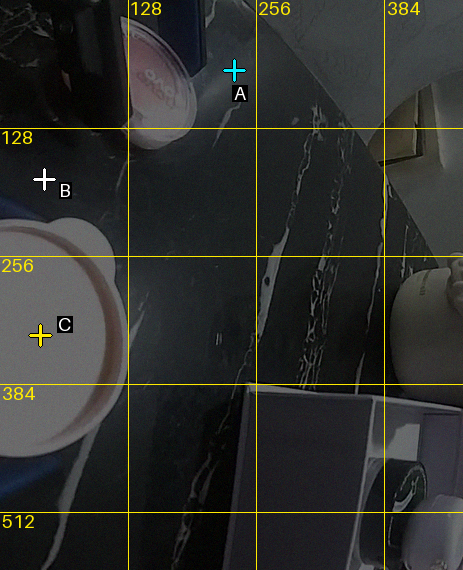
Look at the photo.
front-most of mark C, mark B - mark C
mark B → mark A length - 13 cm
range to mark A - 21 cm
